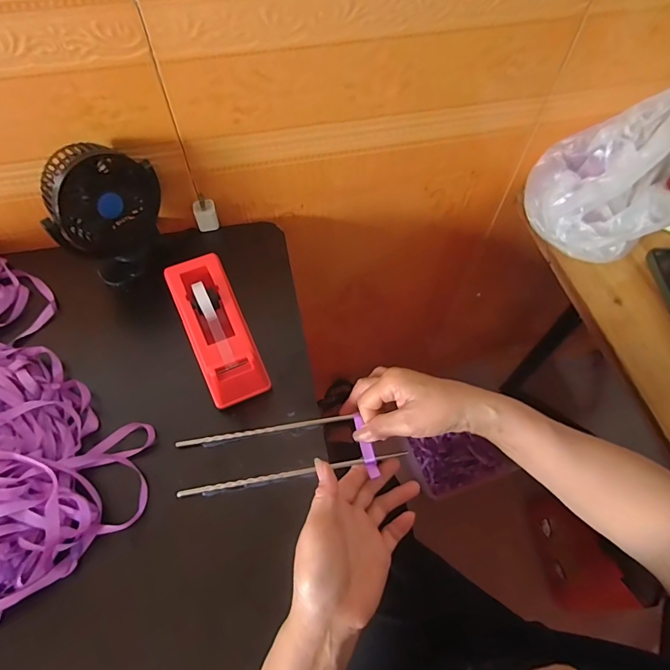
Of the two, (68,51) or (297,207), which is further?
(297,207)

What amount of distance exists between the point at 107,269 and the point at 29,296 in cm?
9.9

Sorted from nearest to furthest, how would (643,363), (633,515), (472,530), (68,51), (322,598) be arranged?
(322,598) < (633,515) < (68,51) < (643,363) < (472,530)

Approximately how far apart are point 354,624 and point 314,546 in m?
0.064

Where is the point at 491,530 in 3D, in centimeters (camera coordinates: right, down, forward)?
(37.9, 47.8, 100.9)

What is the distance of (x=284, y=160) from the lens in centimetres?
55.3

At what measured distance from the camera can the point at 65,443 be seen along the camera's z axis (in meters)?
0.399

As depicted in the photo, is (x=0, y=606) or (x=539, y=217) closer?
(x=0, y=606)

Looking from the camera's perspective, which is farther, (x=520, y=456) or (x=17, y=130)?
(x=17, y=130)

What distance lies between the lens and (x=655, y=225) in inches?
20.11

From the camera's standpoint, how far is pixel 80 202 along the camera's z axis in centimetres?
46.1

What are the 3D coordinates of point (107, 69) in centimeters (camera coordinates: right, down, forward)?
(-21.8, -25.1, 42.4)

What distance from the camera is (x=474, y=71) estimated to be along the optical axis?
52.6 cm

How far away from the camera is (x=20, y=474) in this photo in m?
0.362

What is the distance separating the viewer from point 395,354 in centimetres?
100.9

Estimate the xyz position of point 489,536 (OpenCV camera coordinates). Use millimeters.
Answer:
(375, 493, 1008)

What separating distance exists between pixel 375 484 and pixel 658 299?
1.428 ft

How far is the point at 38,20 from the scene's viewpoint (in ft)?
1.262

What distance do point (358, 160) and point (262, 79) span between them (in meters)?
0.161

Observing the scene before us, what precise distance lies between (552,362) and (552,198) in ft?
2.942

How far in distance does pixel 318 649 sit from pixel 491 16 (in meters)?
0.616

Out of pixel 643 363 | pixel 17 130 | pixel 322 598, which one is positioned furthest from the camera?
pixel 643 363

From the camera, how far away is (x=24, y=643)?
370mm
